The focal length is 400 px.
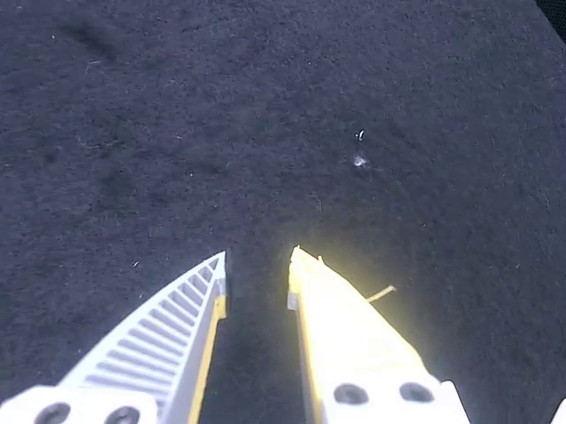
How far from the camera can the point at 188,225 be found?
185 millimetres

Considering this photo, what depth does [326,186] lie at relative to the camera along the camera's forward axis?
0.22 metres

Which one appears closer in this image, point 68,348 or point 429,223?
point 68,348

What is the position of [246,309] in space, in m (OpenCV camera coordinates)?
(-0.016, 0.044, 0.182)

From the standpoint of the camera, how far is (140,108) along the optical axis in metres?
0.20

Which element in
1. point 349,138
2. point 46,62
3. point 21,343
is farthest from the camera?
point 349,138

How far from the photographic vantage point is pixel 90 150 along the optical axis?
0.18 metres

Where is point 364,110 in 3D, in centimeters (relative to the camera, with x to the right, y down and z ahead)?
(5.1, -6.2, 24.7)

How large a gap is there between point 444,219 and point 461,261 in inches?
1.03

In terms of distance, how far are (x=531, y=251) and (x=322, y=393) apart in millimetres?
238

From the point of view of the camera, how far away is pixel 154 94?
200 millimetres

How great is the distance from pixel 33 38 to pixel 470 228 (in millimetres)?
256

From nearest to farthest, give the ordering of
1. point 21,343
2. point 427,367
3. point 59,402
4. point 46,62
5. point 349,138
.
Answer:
point 59,402 → point 21,343 → point 46,62 → point 427,367 → point 349,138

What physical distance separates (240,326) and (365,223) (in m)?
0.09

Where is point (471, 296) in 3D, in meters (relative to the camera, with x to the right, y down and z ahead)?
(0.109, 0.048, 0.230)

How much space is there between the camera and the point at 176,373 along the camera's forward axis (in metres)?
0.09

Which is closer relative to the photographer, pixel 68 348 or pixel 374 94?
pixel 68 348

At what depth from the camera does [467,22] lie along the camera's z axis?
0.31 metres

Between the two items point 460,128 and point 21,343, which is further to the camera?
point 460,128

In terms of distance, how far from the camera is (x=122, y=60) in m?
0.20

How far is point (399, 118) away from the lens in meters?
0.26

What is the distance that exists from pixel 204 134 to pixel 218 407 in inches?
4.98
